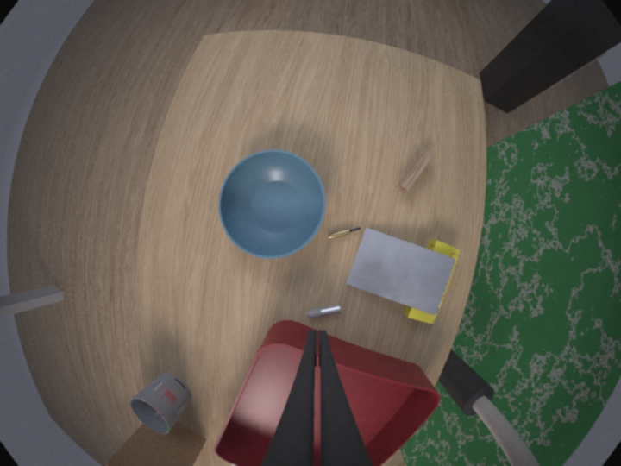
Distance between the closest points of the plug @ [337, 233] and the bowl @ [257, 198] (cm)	2.8
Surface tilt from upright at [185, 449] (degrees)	0
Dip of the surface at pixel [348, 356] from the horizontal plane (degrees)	90
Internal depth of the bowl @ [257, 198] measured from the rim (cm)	4.7
